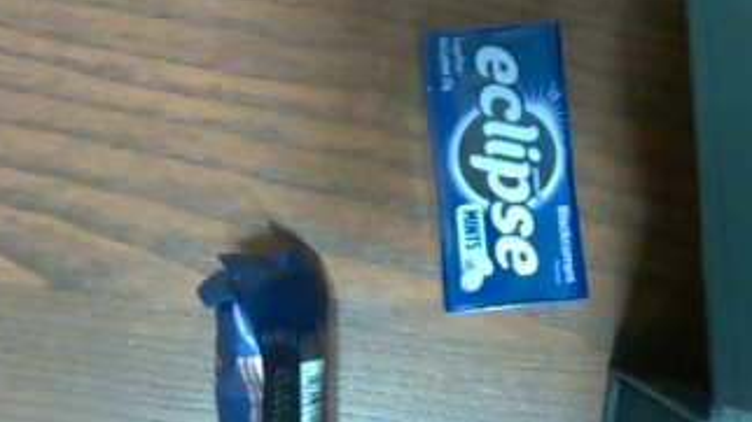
Which way would a fan aimed from the Oreo packet located at (265,294) at the small blue packet located at (491,66) push the air, right or left as seen by the camera?
(a) right
(b) left
Answer:
a
Which direction would be a mistaken instruction for sliding from the Oreo packet located at (265,294) over to the small blue packet located at (491,66) in this image, left or right?
(a) left
(b) right
Answer:
a
